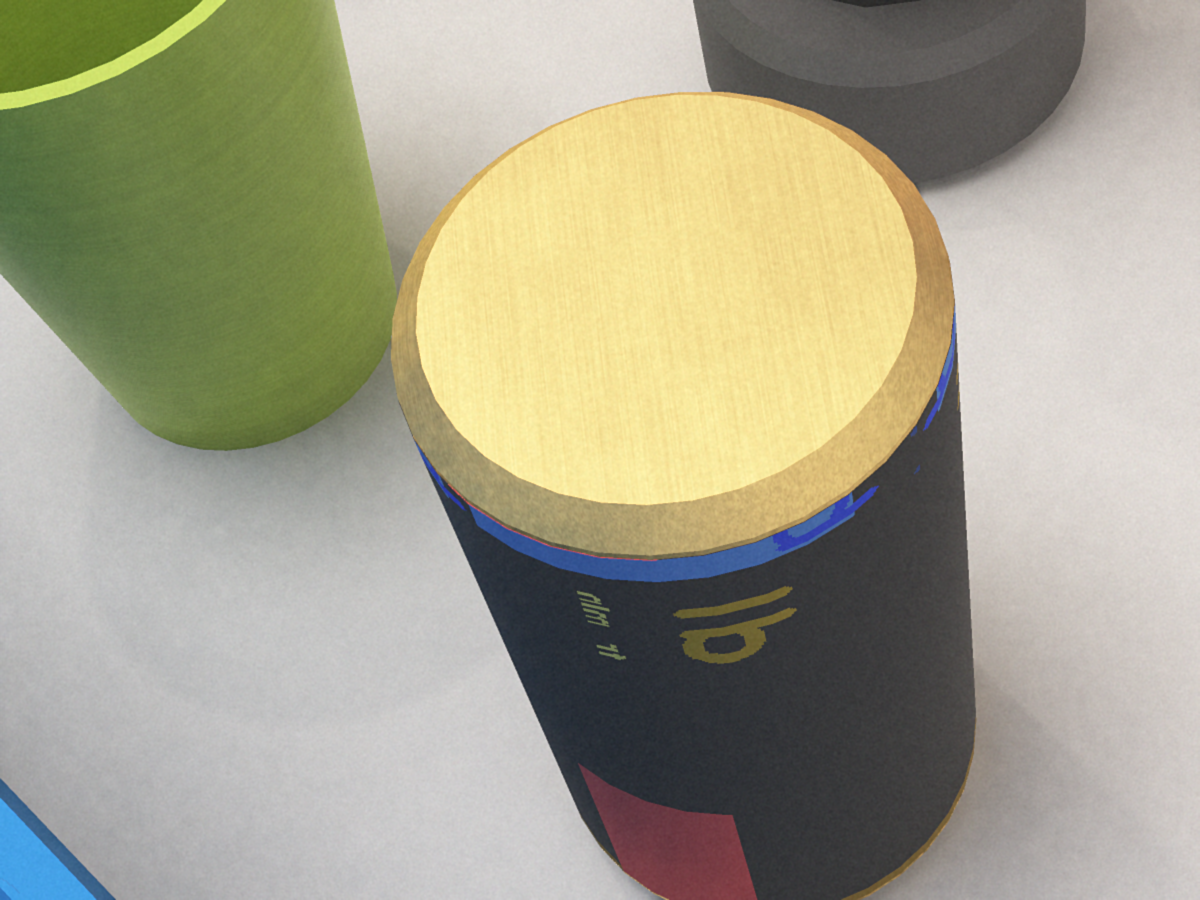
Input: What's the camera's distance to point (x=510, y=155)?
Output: 10.4 inches
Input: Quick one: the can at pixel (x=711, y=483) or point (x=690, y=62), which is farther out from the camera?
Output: point (x=690, y=62)
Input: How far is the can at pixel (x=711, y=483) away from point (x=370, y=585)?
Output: 6.1 inches
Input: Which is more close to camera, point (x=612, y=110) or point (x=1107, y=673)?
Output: point (x=612, y=110)
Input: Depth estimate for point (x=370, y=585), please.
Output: 14.9 inches
